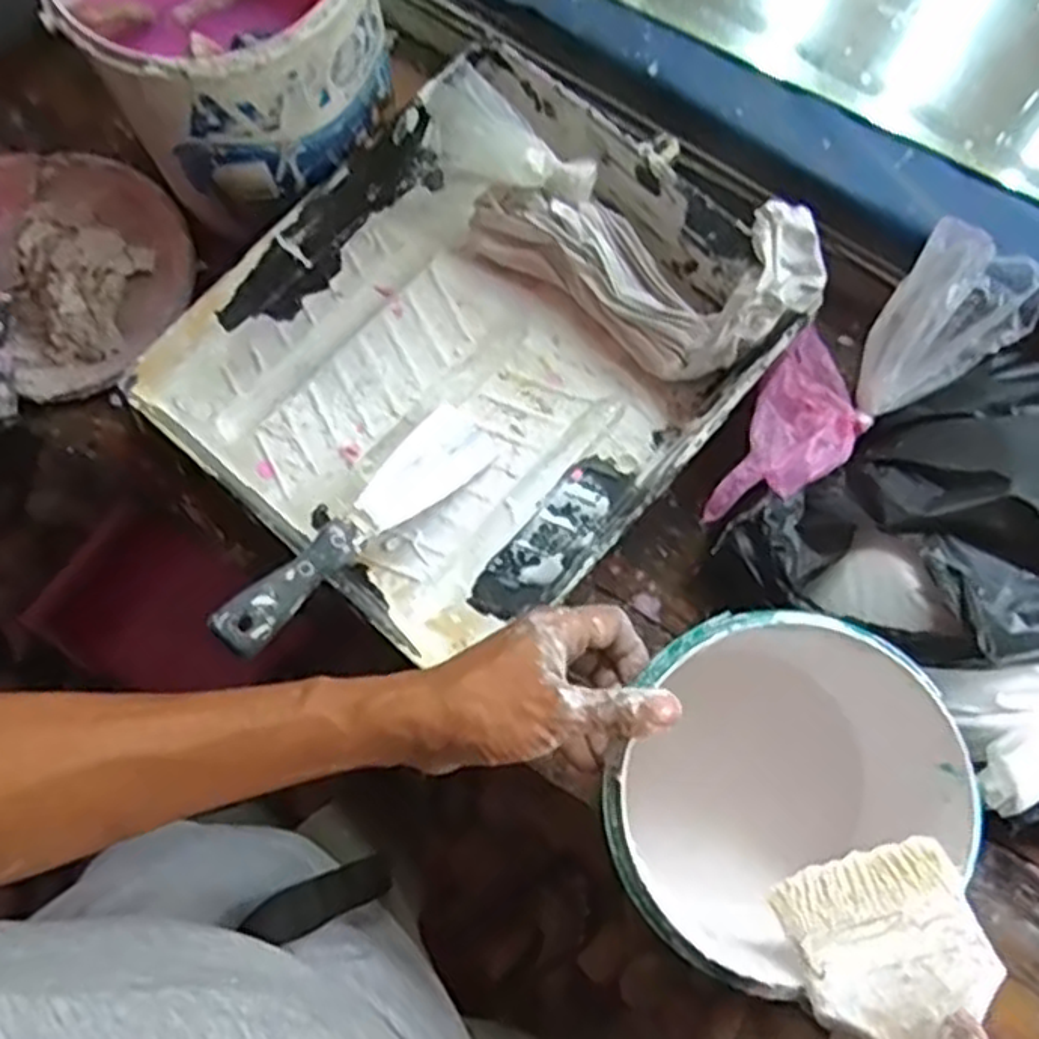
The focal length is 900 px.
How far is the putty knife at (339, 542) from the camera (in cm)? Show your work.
Opposite edges: (231, 650), (476, 423)
True span parallel to the image plane ≈ 19.9 cm
Apparent span = √((476 - 231)² + (650 - 423)²) = 334 px
Distance from the camera = focal length · true span / apparent span = 900 · 19.9 / 334 = 53.6 cm
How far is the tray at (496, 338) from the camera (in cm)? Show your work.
Opposite edges: (804, 207), (400, 650)
True span parallel to the image plane ≈ 39.4 cm
Apparent span = √((804 - 400)² + (650 - 207)²) = 600 px
Distance from the camera = focal length · true span / apparent span = 900 · 39.4 / 600 = 59.1 cm
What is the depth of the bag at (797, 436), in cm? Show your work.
Opposite edges: (822, 340), (704, 524)
True span parallel to the image plane ≈ 13.7 cm
Apparent span = √((822 - 704)² + (524 - 340)²) = 219 px
Distance from the camera = focal length · true span / apparent span = 900 · 13.7 / 219 = 56.3 cm
